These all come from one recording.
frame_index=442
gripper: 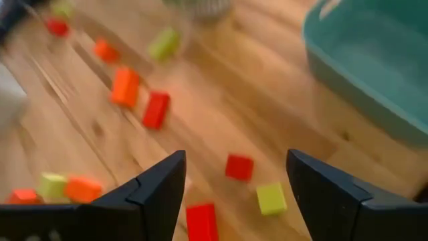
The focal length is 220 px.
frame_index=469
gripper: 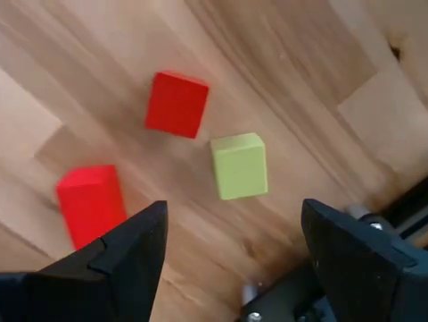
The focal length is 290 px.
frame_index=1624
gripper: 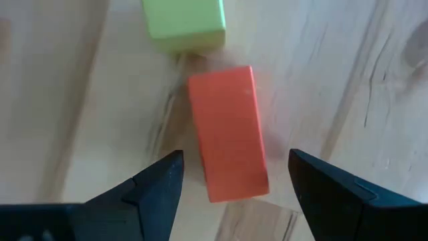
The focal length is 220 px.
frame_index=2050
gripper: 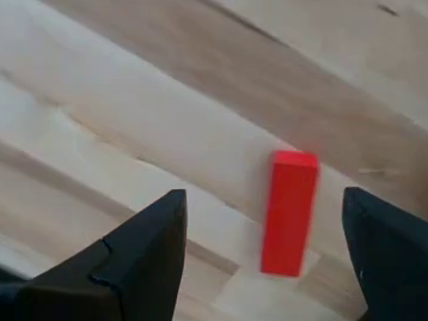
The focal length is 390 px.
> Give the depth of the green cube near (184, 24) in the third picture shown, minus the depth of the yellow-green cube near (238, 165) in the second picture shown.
-8.2 centimetres.
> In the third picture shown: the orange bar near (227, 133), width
About 2.8 centimetres.
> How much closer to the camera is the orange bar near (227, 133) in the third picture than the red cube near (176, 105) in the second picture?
5.1 centimetres.
